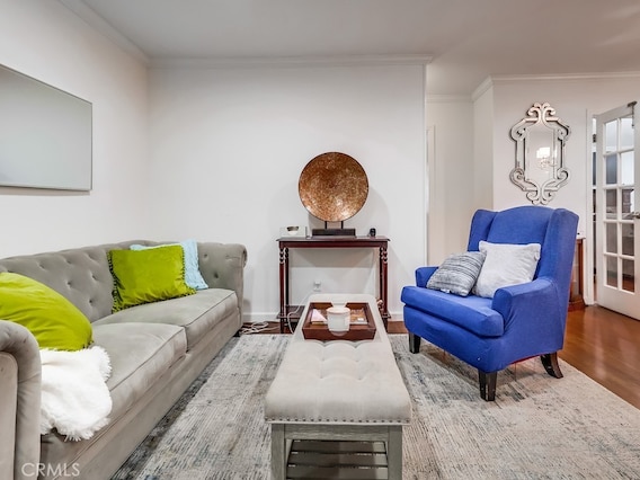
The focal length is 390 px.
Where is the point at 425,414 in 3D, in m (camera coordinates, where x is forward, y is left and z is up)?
(1.92, -0.53, -0.87)

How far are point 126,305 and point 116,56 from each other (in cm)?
213

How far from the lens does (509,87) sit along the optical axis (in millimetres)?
4101

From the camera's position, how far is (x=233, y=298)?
9.68 feet

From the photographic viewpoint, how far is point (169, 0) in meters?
2.69

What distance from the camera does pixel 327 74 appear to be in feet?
12.1

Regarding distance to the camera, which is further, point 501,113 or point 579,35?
point 501,113

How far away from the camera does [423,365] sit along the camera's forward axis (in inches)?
99.8

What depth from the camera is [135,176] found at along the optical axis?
361 cm

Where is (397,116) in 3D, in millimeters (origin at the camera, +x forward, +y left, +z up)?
(3652, -738, 1174)

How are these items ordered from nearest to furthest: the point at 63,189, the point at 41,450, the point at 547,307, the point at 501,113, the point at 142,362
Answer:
the point at 41,450
the point at 142,362
the point at 547,307
the point at 63,189
the point at 501,113

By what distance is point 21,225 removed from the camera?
91.1 inches

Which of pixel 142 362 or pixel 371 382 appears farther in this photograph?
pixel 142 362

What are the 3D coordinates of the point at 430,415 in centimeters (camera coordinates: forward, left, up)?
(191, -56, -88)

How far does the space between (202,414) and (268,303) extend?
183 centimetres

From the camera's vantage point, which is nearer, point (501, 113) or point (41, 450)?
point (41, 450)

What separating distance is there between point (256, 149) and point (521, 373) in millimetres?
2886

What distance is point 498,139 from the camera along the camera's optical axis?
4.14 m

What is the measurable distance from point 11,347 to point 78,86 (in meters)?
2.45

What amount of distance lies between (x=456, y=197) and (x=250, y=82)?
2708 mm

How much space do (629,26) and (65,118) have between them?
426 centimetres

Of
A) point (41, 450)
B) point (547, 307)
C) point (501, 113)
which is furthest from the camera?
point (501, 113)

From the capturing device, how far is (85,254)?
2.43 meters
